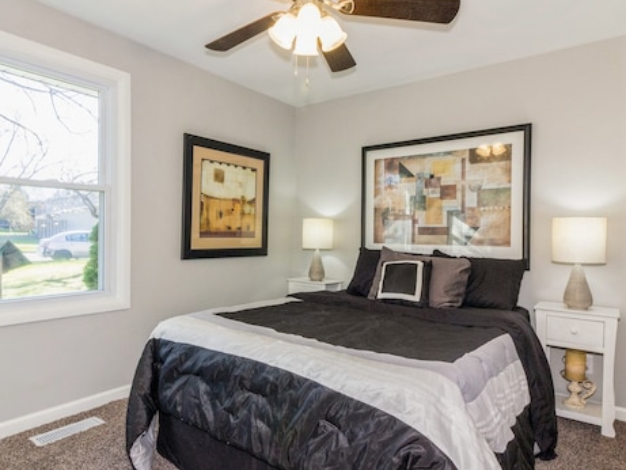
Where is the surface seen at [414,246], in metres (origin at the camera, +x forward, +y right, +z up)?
(3.70, 0.85, -0.10)

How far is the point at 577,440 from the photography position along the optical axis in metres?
2.51

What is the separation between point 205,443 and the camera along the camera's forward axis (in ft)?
6.48

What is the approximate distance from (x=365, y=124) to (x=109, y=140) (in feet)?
7.09

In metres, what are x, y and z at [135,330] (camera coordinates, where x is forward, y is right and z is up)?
(3.15, -1.29, -0.70)

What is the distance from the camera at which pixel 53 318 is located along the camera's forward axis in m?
2.68

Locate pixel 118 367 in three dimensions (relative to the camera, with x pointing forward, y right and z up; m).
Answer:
(3.05, -1.37, -0.93)

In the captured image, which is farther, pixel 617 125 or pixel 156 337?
pixel 617 125

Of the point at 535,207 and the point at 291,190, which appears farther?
the point at 291,190

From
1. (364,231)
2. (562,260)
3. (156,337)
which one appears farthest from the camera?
(364,231)

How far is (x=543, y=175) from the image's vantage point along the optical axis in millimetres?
3150

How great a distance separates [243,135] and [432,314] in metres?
2.35

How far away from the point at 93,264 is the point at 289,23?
210 cm

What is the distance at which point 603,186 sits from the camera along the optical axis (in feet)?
9.64

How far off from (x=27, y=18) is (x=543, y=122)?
3.35m

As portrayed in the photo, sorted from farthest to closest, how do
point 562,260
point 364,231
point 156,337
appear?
point 364,231 → point 562,260 → point 156,337

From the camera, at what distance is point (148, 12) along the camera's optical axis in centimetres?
274

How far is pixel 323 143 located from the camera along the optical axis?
434cm

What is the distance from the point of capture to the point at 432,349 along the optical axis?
1.85 meters

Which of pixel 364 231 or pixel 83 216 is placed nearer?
pixel 83 216

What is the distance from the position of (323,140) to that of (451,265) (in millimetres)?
1952

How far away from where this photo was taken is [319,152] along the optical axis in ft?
14.3

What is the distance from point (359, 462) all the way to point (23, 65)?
280 cm
